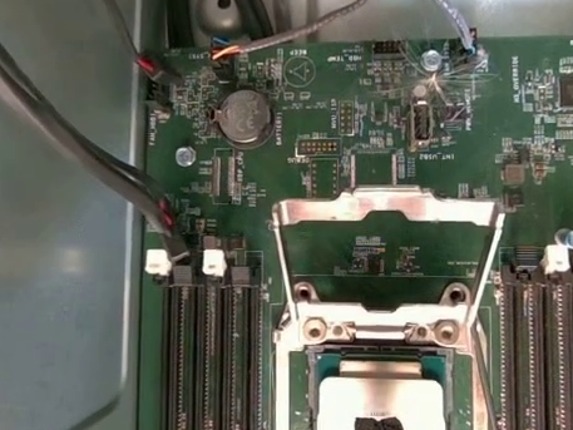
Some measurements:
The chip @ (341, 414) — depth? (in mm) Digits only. 172
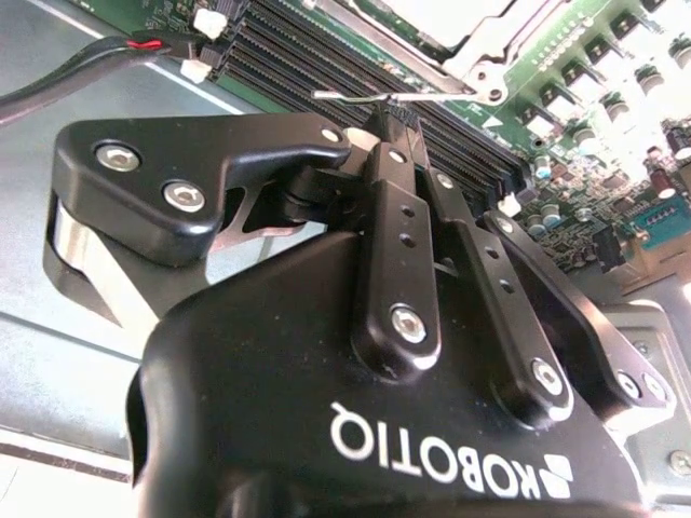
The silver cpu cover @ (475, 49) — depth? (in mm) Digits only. 152
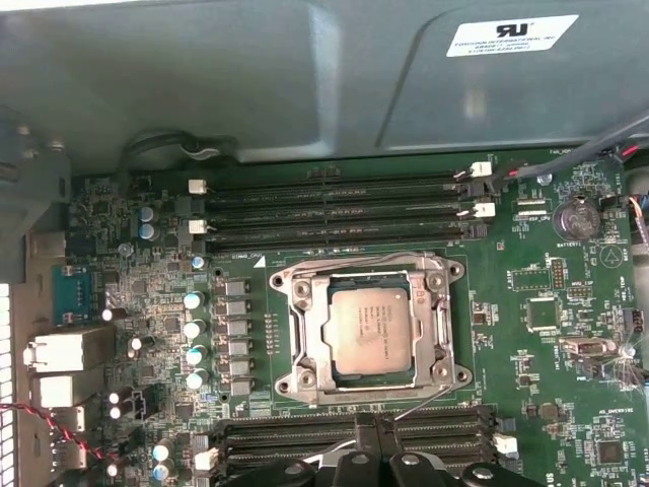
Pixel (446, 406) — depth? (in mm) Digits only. 209
